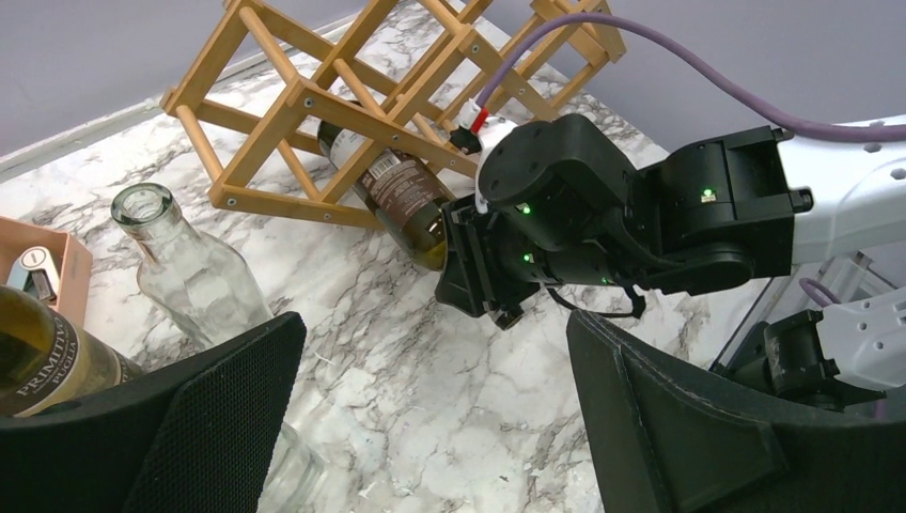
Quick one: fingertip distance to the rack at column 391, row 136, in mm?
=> 289
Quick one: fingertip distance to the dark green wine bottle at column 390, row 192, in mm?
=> 301
